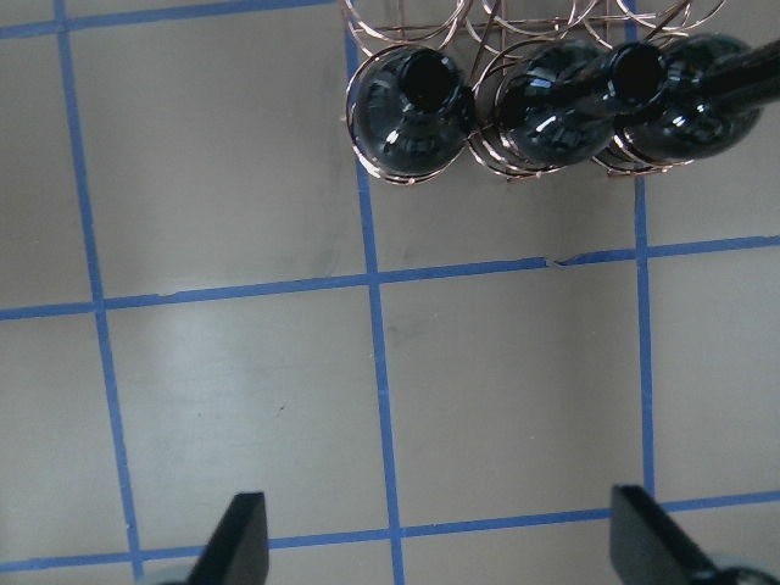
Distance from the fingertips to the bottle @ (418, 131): 8.1in.
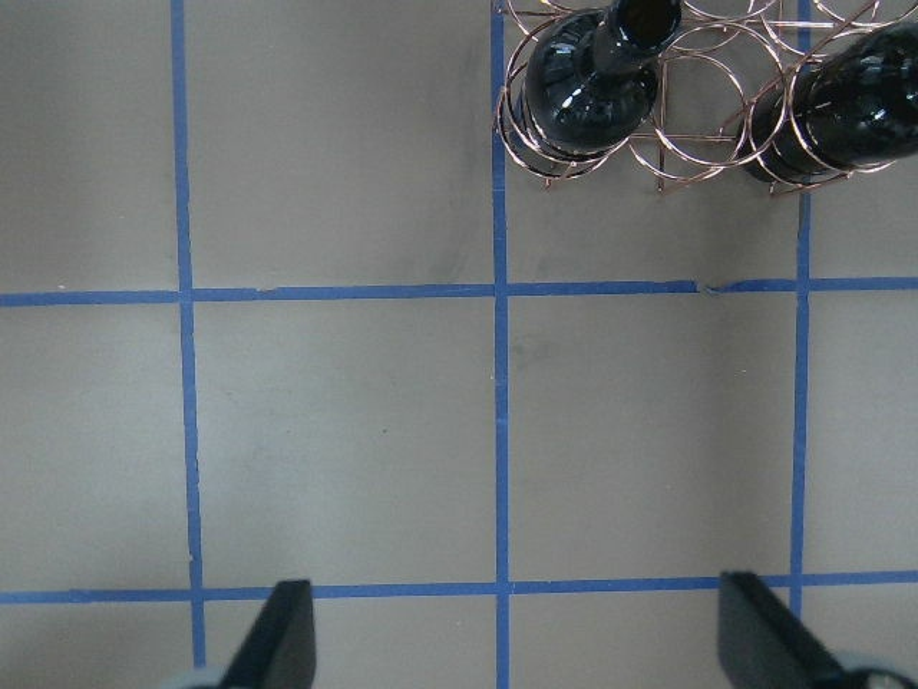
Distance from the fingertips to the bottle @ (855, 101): 13.4in.
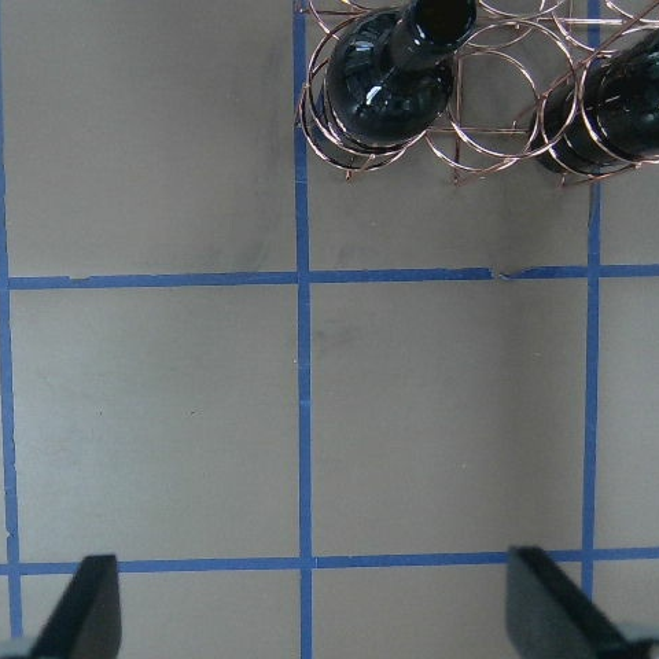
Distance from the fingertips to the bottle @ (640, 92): 13.4in.
